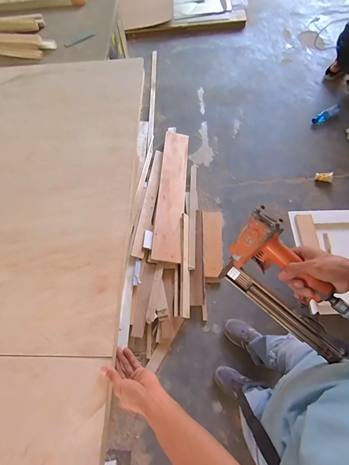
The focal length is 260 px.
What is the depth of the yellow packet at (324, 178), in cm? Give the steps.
Opposite edges: (314, 177), (333, 177)
Actual size ≈ 11.3 cm
Size in the image = 333 - 314 = 19 px
Distance = focal length · actual size / size in the image = 260 · 11.3 / 19 = 154.6 cm
